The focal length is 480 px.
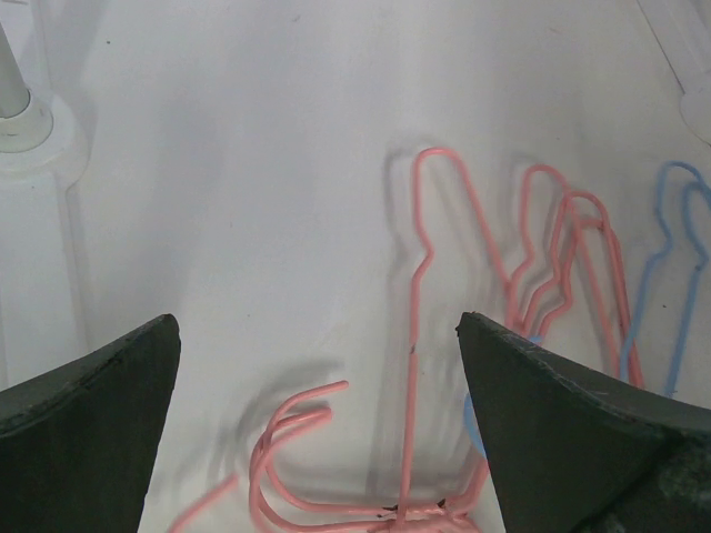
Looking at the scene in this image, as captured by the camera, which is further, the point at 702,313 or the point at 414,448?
the point at 702,313

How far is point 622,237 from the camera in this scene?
1.129 ft

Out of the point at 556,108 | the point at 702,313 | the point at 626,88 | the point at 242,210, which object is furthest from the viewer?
the point at 626,88

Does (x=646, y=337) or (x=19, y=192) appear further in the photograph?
(x=646, y=337)

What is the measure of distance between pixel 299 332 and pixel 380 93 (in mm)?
181

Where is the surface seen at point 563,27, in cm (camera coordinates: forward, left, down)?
(41.7, -17.6, -20.4)

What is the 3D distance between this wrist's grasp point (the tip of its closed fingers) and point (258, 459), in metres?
0.111

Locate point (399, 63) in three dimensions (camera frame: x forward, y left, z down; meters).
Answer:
(0.350, -0.031, -0.148)

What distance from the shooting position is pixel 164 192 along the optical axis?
0.866 feet

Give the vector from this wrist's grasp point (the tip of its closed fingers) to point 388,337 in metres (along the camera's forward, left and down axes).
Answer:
(0.120, -0.029, 0.021)

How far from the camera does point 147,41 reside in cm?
29.9

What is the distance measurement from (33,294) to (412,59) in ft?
0.956

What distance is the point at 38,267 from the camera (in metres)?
0.215

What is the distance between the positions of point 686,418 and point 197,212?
243mm

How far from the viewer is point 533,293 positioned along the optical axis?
0.304m

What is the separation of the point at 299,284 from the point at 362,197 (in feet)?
0.237

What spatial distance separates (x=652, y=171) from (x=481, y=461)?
0.267 m

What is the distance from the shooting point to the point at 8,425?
2.57 inches

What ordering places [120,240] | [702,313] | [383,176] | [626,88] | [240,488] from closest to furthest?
[240,488] < [120,240] < [383,176] < [702,313] < [626,88]

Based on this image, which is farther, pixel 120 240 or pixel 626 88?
pixel 626 88

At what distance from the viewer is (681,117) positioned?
412mm

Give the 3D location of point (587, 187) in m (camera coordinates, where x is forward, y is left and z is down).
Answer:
(0.353, -0.166, -0.057)

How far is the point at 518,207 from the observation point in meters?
0.329

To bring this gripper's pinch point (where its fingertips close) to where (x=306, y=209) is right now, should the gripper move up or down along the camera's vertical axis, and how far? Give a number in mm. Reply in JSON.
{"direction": "up", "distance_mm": 53}

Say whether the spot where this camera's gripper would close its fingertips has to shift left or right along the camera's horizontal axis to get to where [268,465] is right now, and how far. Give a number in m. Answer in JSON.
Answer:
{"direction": "left", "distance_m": 0.030}

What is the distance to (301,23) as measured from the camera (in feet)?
1.114

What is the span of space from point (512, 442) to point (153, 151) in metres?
0.248
